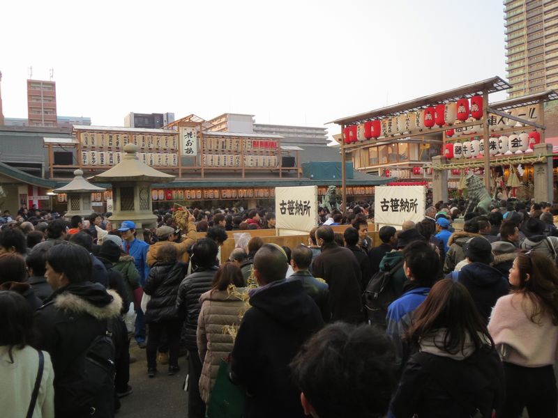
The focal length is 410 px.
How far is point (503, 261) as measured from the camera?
3.91 metres

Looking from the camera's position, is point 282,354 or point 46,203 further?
point 46,203

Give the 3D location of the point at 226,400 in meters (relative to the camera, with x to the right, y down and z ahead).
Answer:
(-0.34, 1.23, 2.61)

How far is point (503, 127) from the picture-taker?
18484mm

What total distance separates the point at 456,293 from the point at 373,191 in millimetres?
28842

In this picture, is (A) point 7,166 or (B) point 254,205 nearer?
(A) point 7,166

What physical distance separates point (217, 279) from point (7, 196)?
2150 cm

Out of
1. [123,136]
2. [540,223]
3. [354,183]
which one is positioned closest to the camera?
[540,223]

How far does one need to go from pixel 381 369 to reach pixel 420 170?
39.9 meters

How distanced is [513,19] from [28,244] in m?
61.8

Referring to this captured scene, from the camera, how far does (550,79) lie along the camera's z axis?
45.7m

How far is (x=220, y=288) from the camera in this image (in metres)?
3.09

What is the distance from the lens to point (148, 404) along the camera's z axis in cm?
428

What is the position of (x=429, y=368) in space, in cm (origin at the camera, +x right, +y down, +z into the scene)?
(78, 83, 212)

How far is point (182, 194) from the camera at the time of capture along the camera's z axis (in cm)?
2380

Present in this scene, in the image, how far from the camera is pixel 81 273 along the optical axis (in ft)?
8.50

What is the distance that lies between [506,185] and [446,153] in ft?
11.0

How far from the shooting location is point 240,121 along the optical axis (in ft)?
192

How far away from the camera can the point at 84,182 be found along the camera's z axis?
1306 centimetres

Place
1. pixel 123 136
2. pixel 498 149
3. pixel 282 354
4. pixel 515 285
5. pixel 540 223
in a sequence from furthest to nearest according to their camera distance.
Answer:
pixel 123 136 → pixel 498 149 → pixel 540 223 → pixel 515 285 → pixel 282 354

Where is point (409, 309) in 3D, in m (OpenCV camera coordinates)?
(0.88, 0.68, 2.76)

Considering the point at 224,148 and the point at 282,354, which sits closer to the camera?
the point at 282,354

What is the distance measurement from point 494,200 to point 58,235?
43.4 feet
